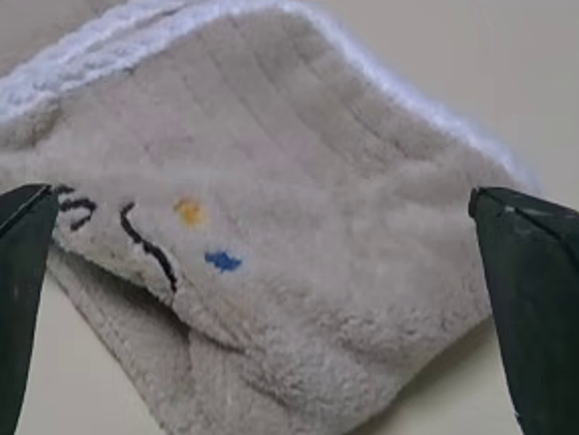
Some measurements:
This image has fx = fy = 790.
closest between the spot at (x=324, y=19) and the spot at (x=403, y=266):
The spot at (x=403, y=266).
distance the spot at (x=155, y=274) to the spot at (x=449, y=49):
18.9 cm.
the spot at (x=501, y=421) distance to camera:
20.1 cm.
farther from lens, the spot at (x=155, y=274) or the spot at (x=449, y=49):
The spot at (x=449, y=49).
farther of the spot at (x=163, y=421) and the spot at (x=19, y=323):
The spot at (x=163, y=421).
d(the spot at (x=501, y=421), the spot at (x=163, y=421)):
8.1 cm.
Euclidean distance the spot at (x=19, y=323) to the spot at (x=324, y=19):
16.3 cm.
